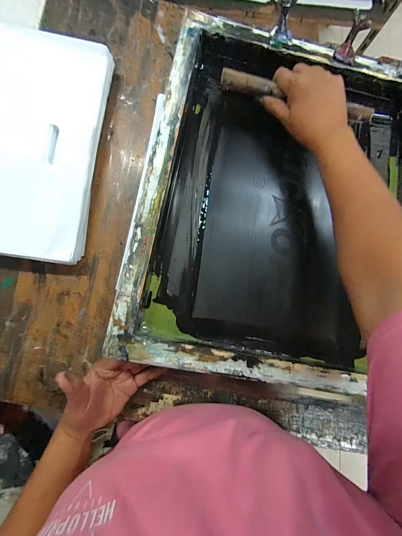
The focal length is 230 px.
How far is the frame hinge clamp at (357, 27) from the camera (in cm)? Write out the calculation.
Edges: (365, 12), (340, 62)
Real size ≈ 9.6 cm
Size in the image = √((365 − 340)² + (62 − 12)²) = 56 px
Depth = focal length × real size ÷ size in the image = 230 × 9.6 ÷ 56 = 39.4 cm
